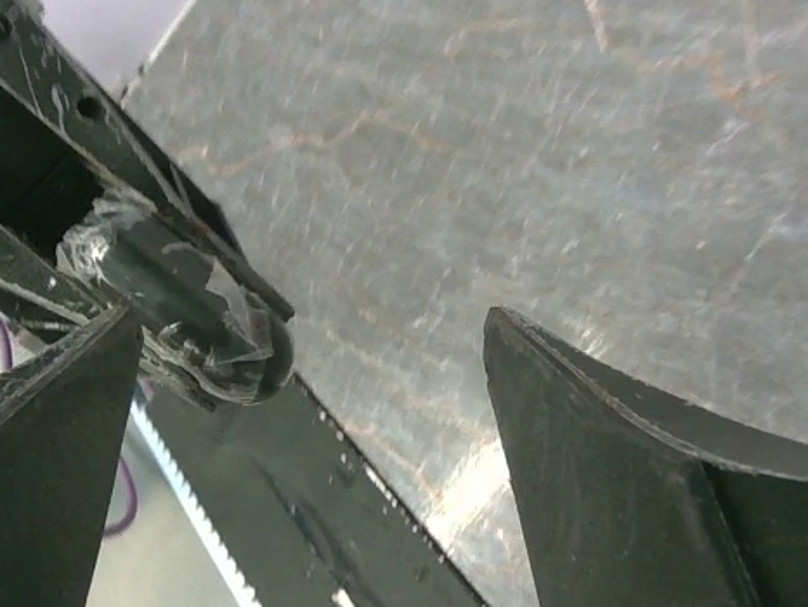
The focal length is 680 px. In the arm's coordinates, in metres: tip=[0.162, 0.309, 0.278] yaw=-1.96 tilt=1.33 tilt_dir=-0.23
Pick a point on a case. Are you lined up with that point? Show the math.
Case: pixel (222, 340)
Spot straight below the gripper: (598, 435)
Gap right in the picture ≈ -0.022 m
Gap up in the picture ≈ -0.001 m
Picture right, in the arm's axes = (cos(yaw), sin(yaw)) = (cos(-1.96), sin(-1.96)) = (-0.379, -0.925)
Picture up, in the arm's axes = (-sin(yaw), cos(yaw)) = (0.925, -0.379)
Move = gap right × picture right + gap up × picture up = -0.022 × (-0.379, -0.925) + (-0.001) × (0.925, -0.379) = (0.007, 0.021) m
Target = tip + move = (0.162, 0.309) + (0.007, 0.021) = (0.169, 0.330) m
Distance to move = √(0.007² + 0.021²) = 0.022 m
Lined up (within 0.02 m)? 0.022 ≥ 0.02, so no
